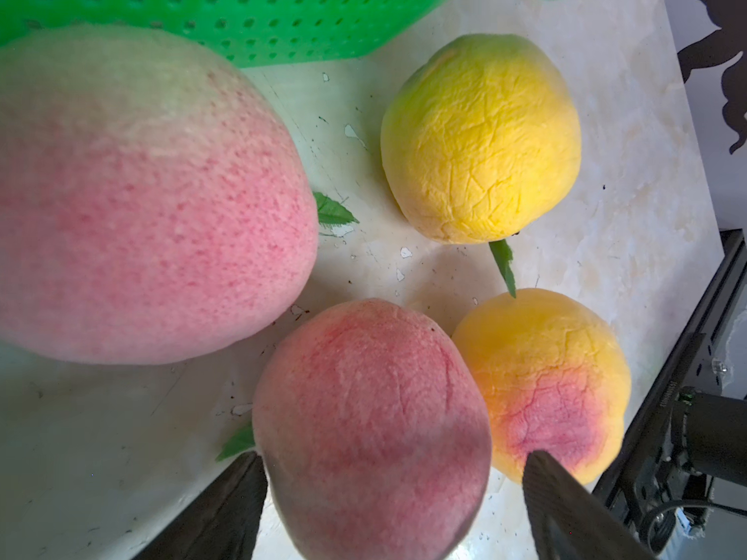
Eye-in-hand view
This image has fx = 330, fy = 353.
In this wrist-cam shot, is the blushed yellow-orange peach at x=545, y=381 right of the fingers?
Yep
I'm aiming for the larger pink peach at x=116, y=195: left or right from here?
I'm going with left.
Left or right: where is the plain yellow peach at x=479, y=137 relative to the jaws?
Right, as far as I can tell.
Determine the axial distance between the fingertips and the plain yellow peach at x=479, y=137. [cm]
Something like 5.2 centimeters.
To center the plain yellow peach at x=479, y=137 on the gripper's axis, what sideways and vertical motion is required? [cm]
The gripper should go 2.9 centimeters right and 8.0 centimeters up.
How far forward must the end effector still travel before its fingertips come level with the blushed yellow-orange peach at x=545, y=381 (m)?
Around 0.029 meters forward.
